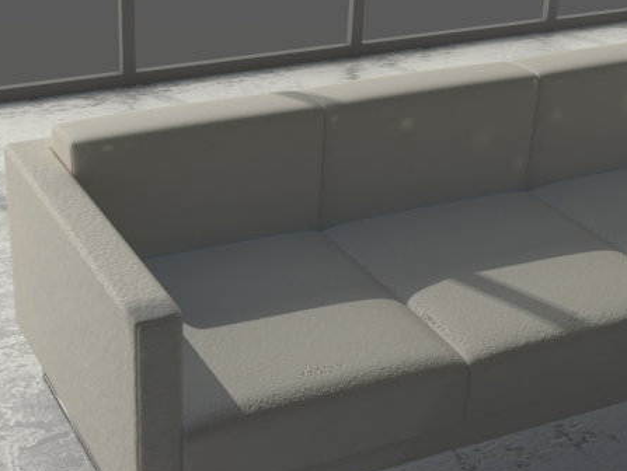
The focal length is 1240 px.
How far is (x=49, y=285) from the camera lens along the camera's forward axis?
242 centimetres

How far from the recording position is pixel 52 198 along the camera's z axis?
2.35 metres

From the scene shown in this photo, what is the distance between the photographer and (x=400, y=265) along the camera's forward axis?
264cm

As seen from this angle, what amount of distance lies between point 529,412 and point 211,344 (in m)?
0.66

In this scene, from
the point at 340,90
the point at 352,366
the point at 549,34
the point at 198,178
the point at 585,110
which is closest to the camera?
the point at 352,366

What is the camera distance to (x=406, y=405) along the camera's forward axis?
90.1 inches

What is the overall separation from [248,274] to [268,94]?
43 centimetres

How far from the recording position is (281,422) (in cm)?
217

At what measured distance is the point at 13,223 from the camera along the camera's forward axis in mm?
2614

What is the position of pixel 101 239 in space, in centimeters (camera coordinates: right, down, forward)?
(-38, 1, 221)

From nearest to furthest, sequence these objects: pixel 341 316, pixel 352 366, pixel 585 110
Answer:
pixel 352 366 < pixel 341 316 < pixel 585 110

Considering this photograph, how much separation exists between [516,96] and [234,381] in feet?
3.59

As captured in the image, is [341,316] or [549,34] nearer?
[341,316]

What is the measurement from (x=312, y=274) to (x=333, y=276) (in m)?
0.04

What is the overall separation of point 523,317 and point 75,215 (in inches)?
35.2

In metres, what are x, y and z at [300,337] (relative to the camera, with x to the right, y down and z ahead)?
(-0.02, 0.19, 2.34)

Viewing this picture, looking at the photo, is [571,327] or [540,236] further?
[540,236]

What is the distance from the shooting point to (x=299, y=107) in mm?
2666

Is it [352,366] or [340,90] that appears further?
[340,90]

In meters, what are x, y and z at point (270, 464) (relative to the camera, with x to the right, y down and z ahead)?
(-0.08, 0.40, 2.19)

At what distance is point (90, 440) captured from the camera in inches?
92.1

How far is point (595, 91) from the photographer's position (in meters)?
3.01

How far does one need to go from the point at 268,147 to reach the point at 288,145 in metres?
0.05
